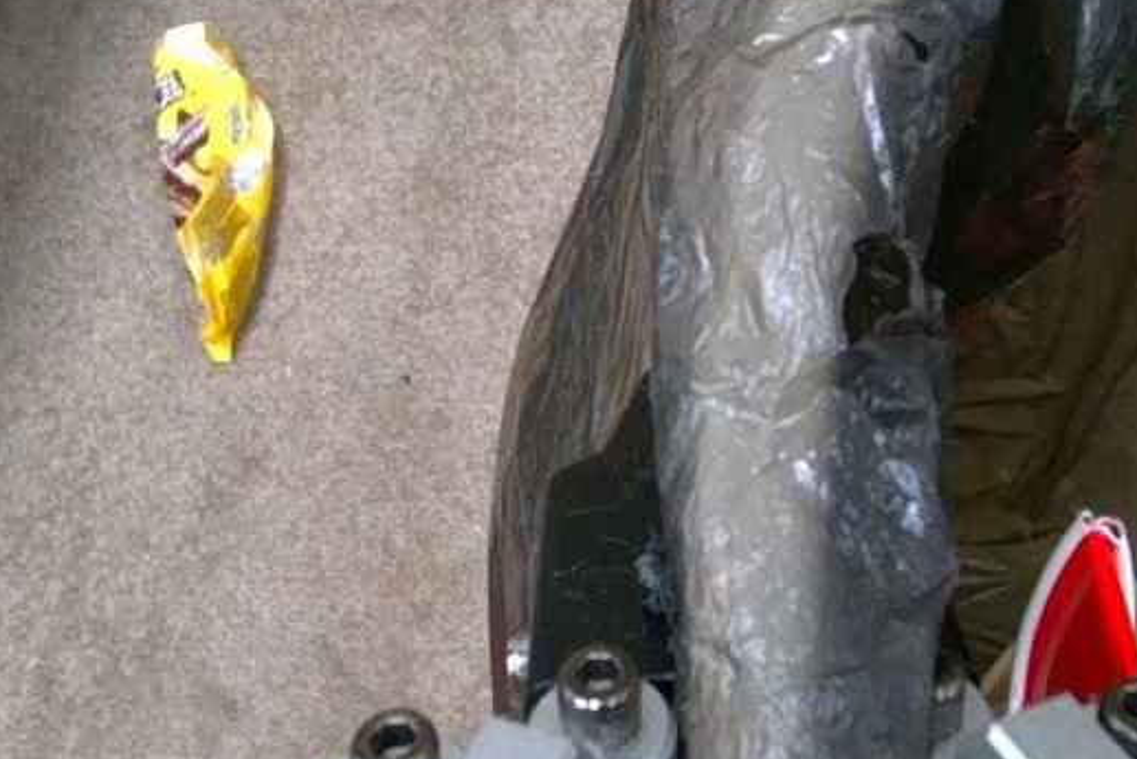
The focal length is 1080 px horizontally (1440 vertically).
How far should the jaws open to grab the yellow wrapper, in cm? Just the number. 6.7
